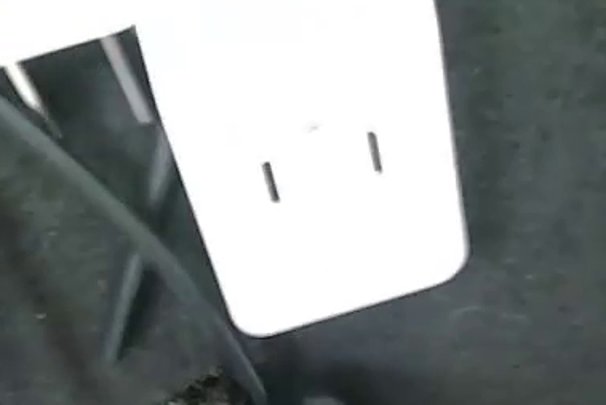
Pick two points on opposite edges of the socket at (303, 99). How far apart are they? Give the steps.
Physical size ≈ 3.2 cm
Edges: (168, 133), (444, 65)
Size in pixels = √((444 − 168)² + (133 − 65)²) = 284 px
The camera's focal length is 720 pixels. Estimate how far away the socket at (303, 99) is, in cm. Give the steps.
Depth = focal length × physical size ÷ size in pixels = 720 × 3.2 ÷ 284 = 8.1 cm
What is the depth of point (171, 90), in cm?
8.1
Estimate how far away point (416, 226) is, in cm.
8.8
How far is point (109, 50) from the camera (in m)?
0.10
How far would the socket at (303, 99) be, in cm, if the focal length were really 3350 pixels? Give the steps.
Depth = focal length × physical size ÷ size in pixels = 3350 × 3.2 ÷ 284 = 37.7 cm
